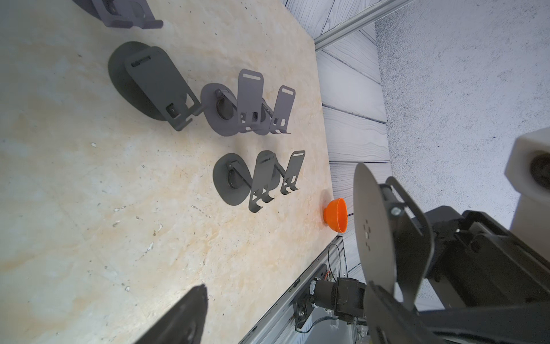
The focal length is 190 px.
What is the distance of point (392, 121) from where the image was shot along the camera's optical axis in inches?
26.35

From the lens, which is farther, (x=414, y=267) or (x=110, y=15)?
(x=110, y=15)

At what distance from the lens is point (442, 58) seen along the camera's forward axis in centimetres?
58.6

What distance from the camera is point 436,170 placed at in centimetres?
61.9

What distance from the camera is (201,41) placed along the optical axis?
11.95 inches

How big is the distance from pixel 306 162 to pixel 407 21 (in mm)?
549

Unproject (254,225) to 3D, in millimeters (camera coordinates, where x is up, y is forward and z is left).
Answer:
(-78, 372, 51)

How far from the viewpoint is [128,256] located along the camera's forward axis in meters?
0.204

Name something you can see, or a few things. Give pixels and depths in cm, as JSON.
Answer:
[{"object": "stand", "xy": [373, 232], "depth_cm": 11.0}, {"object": "orange bowl", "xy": [336, 215], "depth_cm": 62.2}]

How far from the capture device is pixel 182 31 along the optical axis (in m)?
0.278

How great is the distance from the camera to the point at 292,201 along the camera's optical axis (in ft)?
1.631

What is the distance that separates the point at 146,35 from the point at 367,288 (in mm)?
334

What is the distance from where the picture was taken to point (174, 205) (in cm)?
24.9

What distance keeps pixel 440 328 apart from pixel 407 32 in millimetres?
816

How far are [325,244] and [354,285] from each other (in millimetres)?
209

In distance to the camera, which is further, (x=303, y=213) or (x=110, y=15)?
(x=303, y=213)

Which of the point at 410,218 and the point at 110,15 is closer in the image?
the point at 410,218

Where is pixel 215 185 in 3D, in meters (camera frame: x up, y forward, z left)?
(-0.004, 0.303, 0.104)
